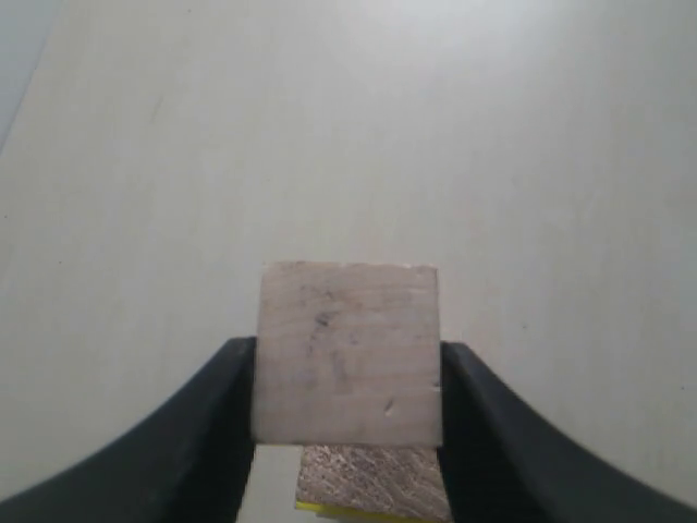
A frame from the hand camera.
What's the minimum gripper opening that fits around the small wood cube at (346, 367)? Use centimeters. 3.8 cm
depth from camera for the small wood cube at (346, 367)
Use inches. 4.0 in
